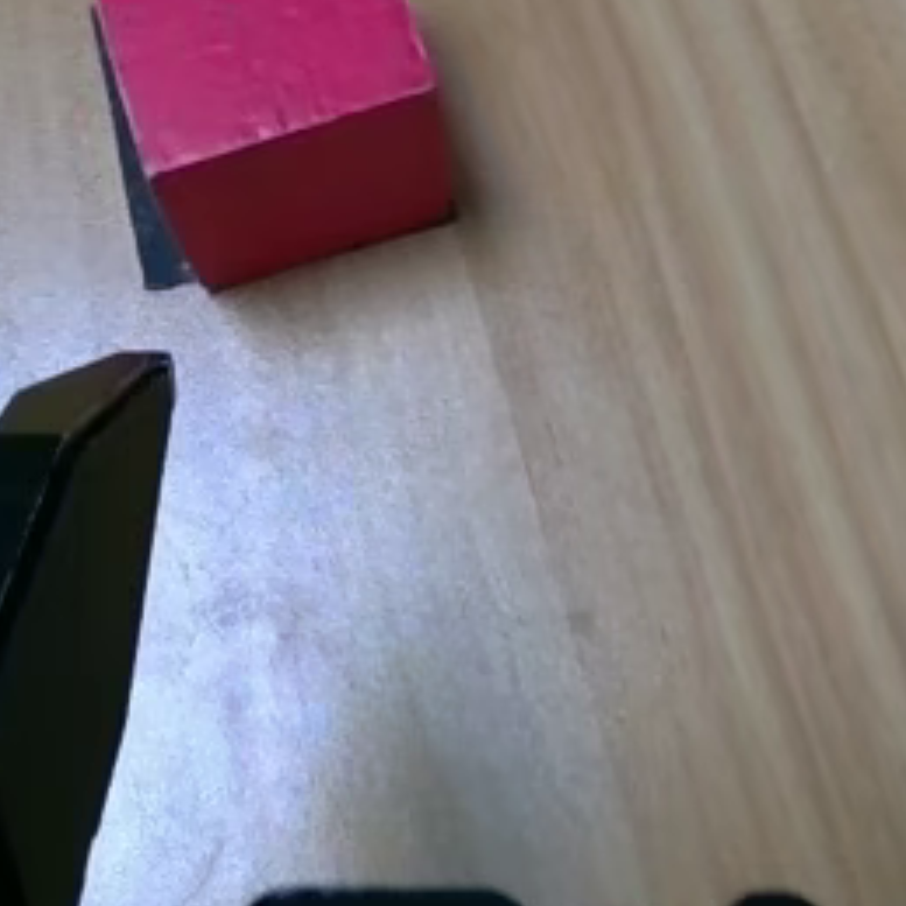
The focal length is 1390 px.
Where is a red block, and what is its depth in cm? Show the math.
Position in the image: (267, 57)
Edges: (119, 121), (417, 31)
Span in pixels = sqrt((417 - 119)^2 + (121 - 31)^2) = 311 px
Real span: about 4.0 cm
Depth = focal length * real span / span in pixels = 1390 * 4.0 / 311 = 17.9 cm
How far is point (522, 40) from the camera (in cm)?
22.4
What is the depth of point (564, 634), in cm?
18.9
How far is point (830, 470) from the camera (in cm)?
19.7
